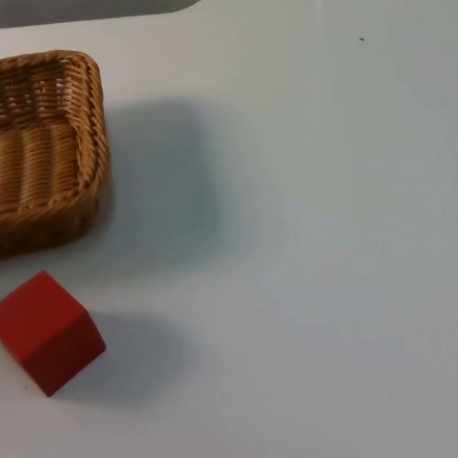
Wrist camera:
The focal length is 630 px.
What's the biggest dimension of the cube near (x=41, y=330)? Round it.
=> 7 centimetres
